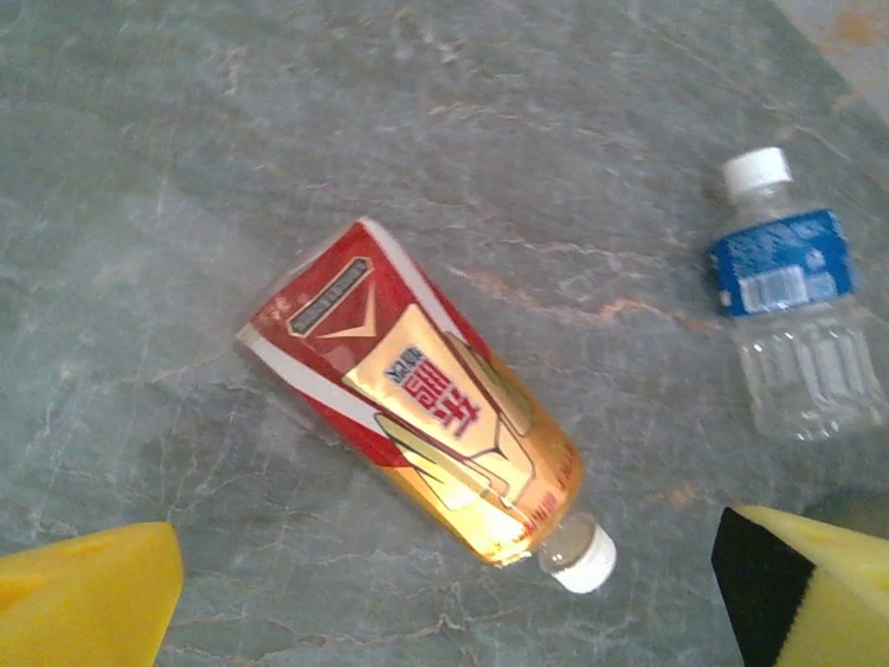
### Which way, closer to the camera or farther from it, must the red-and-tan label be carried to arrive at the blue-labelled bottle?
farther

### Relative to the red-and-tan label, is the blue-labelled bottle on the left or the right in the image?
right

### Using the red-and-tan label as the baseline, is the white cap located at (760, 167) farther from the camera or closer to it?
farther

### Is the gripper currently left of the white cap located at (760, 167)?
yes

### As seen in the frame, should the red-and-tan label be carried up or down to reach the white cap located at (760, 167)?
up

